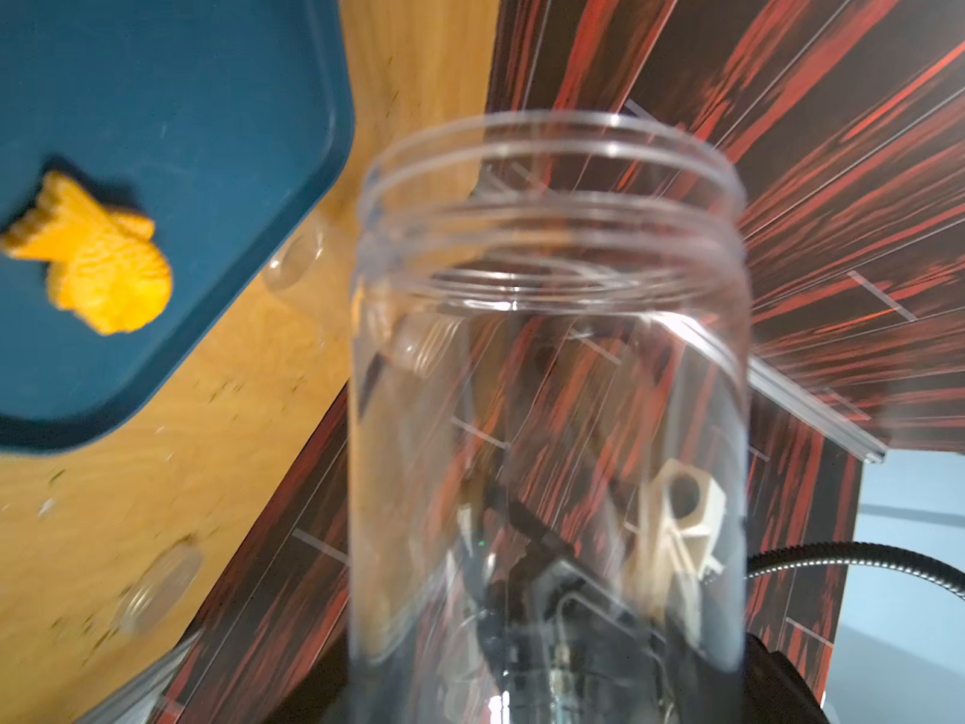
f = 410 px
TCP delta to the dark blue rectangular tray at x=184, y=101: left 5.5 inches; up 4.1 inches; forward 5.0 inches
